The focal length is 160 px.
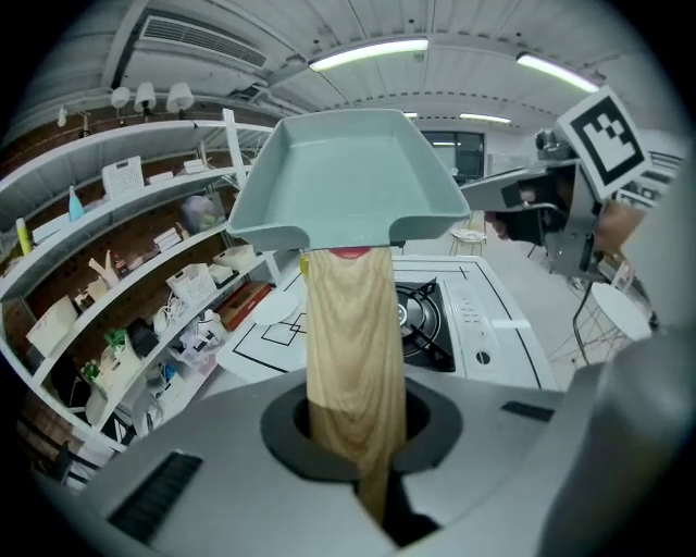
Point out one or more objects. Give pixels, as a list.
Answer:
- pan (343, 180)

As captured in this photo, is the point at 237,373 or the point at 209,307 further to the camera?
the point at 209,307

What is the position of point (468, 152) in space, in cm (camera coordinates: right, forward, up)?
(375.2, 381.6, 401.4)

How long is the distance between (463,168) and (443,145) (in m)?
0.999

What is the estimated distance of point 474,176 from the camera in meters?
4.156

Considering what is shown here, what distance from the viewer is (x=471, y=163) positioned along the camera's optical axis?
3.972 m

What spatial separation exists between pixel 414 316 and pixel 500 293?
0.351 meters

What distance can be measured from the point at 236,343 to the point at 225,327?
4.092 ft

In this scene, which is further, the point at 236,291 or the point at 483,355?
the point at 236,291

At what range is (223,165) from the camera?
143.8cm

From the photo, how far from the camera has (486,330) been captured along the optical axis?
0.756 feet

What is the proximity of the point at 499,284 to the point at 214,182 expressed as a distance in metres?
2.348

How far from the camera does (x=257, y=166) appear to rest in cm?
11.1

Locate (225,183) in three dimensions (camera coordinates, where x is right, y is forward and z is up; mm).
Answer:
(-1426, 1453, 1084)

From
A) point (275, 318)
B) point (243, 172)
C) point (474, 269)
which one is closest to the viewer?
point (275, 318)

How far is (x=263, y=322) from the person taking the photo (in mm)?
441

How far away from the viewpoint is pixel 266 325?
44.1cm

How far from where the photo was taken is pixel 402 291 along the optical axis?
1.145 ft
